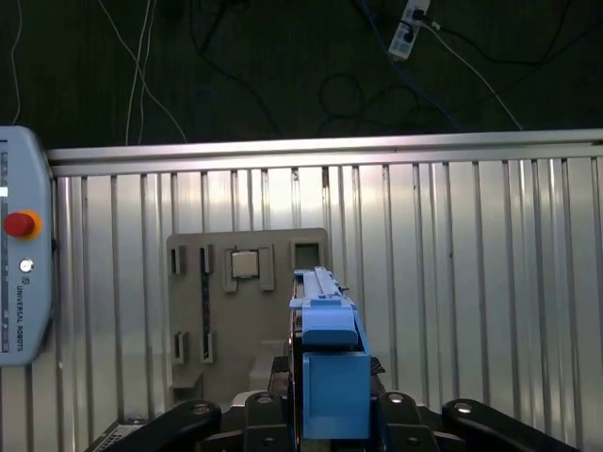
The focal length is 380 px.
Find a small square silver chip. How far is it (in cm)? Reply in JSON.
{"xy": [245, 264], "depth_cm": 47.3}
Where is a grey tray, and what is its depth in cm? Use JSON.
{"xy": [193, 283], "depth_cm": 48.0}
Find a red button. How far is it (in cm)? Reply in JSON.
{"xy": [20, 223], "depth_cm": 43.7}
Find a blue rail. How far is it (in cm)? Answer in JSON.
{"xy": [330, 363], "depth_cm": 11.5}
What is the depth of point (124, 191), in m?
0.493
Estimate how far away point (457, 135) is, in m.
0.493
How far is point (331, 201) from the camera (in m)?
0.494
